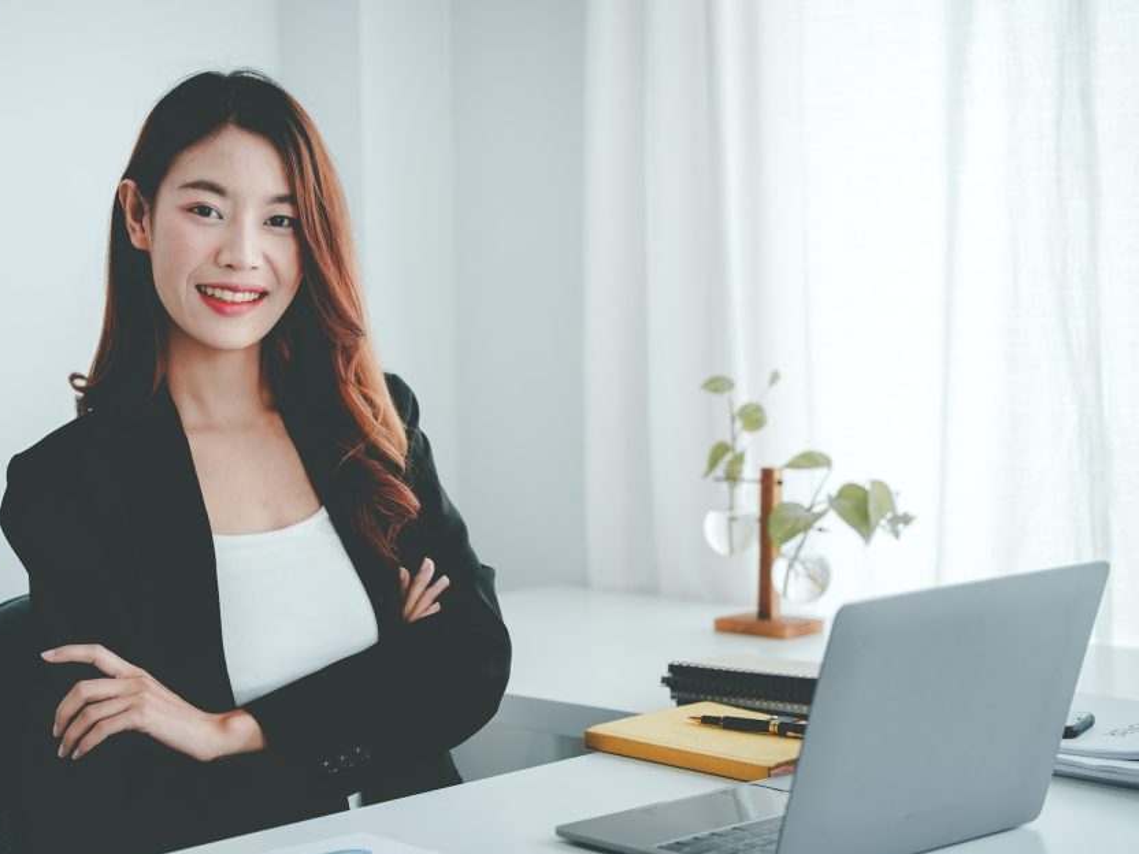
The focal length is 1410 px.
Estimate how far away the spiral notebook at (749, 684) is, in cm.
161.3
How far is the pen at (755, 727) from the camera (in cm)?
148.2
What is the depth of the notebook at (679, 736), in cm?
143.5
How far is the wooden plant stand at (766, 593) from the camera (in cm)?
233.4
